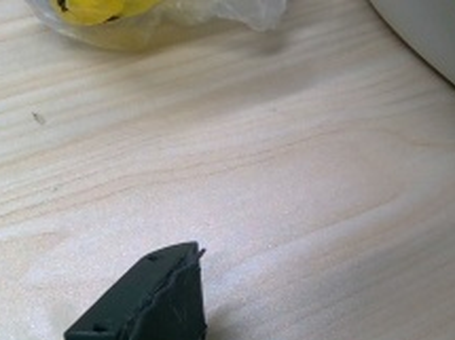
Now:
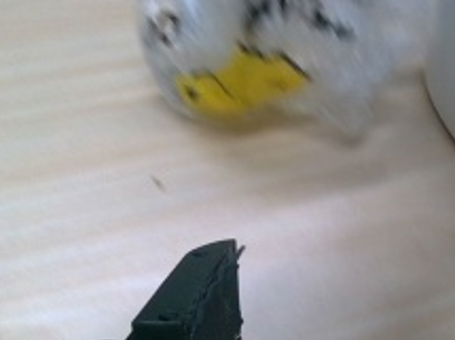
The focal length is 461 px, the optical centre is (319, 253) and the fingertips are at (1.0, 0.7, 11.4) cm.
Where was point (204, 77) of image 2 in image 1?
out of view
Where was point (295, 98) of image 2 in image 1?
[192, 1]
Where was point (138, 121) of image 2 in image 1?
[16, 54]
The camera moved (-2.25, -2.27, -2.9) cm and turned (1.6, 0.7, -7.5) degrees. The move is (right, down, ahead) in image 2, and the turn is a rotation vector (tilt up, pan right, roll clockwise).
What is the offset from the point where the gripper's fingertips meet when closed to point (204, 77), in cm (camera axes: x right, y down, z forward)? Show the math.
In image 1: out of view, so can't triangulate
Estimated depth: about 16.2 cm
Right of the camera = (x - centre x) * depth / focal length = (204 - 319) * 16.2 / 461 = -4.0 cm
Down from the camera = (y - centre y) * depth / focal length = (77 - 253) * 16.2 / 461 = -6.2 cm
From the fingertips = (right, down, depth) - fingertips = (-4.0, -6.2, 16.2) - (1.0, 0.7, 11.4) = (-5.0, -6.9, 4.8) cm
Is that point where the fingertips would close? no
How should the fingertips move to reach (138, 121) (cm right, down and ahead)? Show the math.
In image 1: (16, 54)
Lens distortion: small
Without the rotation = (16, 54) rotated by (-1.6, -0.7, 7.5) degrees = (40, 30)
Disparity in x = 40 - 138 = -98 px
Pixels from centre = 40 - 319 = -279 px
Depth = (focal length * move right - pixels from centre * move ahead) / disparity = (461 * (-2.25) - (-279) * (-2.9)) / (-98) = (-1037.25 - 809.1) / (-98) = -1846.35 / (-98) = 18.8 cm
Right of the camera = (x - centre x) * depth / focal length = (138 - 319) * 18.8 / 461 = -7.4 cm
Down from the camera = (y - centre y) * depth / focal length = (121 - 253) * 18.8 / 461 = -5.4 cm
From the fingertips = (right, down, depth) - fingertips = (-7.4, -5.4, 18.8) - (1.0, 0.7, 11.4) = (-8.4, -6.1, 7.4) cm
Is that point where the fingertips would close? no
